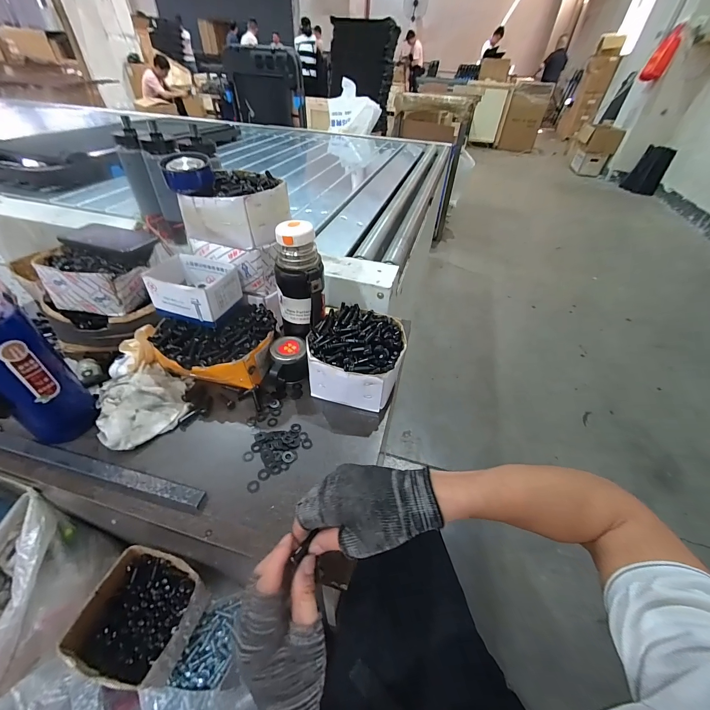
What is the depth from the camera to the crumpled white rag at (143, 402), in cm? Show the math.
Edge pixels: (97, 403), (190, 403)
Physical span across the view ~ 13.9 cm
Apparent span = 190 - 97 = 93 px
Focal length ~ 310 px
Distance = focal length * physical span / apparent span = 310 * 13.9 / 93 = 46.3 cm
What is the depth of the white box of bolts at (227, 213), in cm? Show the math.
Edge pixels: (184, 225), (290, 211)
Physical span across the view ~ 17.7 cm
Apparent span = sqrt((290 - 184)**2 + (225 - 211)**2) = 107 px
Distance = focal length * physical span / apparent span = 310 * 17.7 / 107 = 51.3 cm
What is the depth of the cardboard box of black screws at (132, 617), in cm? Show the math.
Edge pixels: (172, 554), (100, 684)
Physical span across the view ~ 22.6 cm
Apparent span = sqrt((172 - 100)**2 + (684 - 554)**2) = 149 px
Distance = focal length * physical span / apparent span = 310 * 22.6 / 149 = 47.0 cm
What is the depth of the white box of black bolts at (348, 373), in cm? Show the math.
Edge pixels: (366, 309), (338, 404)
Physical span across the view ~ 16.4 cm
Apparent span = sqrt((366 - 338)**2 + (404 - 309)**2) = 99 px
Distance = focal length * physical span / apparent span = 310 * 16.4 / 99 = 51.4 cm
